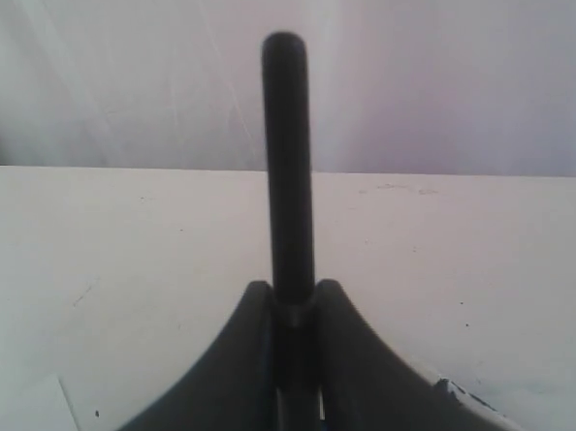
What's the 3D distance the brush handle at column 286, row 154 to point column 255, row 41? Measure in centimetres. ~61.3 cm
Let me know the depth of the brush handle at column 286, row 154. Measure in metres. I'd estimate 0.096 m.
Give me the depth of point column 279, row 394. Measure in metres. Depth: 0.109 m.
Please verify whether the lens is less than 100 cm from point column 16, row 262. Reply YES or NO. YES.
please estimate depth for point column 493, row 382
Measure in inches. The depth is 13.5 in.
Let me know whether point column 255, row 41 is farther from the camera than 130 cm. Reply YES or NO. NO.
